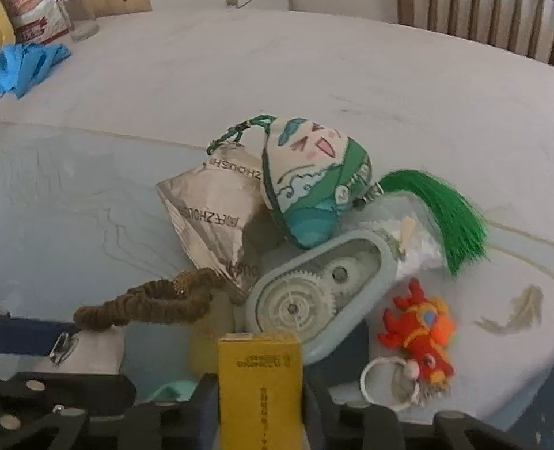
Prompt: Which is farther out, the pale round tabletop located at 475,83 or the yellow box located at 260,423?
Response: the pale round tabletop

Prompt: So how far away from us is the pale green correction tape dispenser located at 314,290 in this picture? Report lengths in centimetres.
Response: 20.5 cm

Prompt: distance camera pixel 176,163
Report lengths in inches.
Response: 12.8 in

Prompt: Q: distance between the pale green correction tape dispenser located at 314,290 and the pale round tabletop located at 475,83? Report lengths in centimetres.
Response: 30.1 cm

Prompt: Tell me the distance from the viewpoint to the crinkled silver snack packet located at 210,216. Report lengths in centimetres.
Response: 23.7 cm

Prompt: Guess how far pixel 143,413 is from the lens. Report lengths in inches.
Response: 3.3 in

